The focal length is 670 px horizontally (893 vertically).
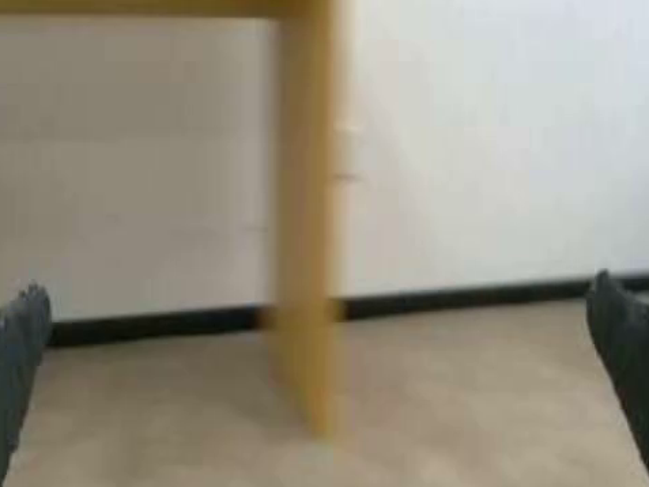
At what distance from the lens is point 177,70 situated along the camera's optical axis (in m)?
1.48

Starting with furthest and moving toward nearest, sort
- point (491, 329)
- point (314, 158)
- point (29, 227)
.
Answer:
point (491, 329), point (29, 227), point (314, 158)

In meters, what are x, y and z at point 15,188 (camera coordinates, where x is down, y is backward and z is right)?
(-0.091, -1.406, -0.677)

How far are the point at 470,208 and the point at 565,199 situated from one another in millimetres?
276

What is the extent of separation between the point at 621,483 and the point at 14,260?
4.115ft

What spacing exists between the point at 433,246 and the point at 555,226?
1.156 ft

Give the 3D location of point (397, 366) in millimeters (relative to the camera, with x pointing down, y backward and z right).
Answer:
(205, -1462, 159)

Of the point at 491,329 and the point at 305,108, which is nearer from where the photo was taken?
the point at 305,108

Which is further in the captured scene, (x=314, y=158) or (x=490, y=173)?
(x=490, y=173)

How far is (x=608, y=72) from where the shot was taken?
1783mm

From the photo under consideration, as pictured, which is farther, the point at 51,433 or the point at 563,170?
the point at 563,170

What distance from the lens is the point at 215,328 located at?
1.57 metres

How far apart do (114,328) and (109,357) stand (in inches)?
2.97

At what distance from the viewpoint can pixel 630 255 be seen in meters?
1.90

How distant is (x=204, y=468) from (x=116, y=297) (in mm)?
532

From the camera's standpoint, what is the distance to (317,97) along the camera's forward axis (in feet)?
3.67

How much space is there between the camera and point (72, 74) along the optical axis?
141.3 cm

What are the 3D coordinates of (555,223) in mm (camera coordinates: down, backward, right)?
(-35, -1811, 608)

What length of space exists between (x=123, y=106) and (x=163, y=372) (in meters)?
0.45

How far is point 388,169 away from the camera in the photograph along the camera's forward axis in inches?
64.74

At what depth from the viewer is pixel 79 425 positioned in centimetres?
118.9

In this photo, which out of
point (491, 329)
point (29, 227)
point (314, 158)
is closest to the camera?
point (314, 158)

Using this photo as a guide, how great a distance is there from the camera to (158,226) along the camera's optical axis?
1.51m
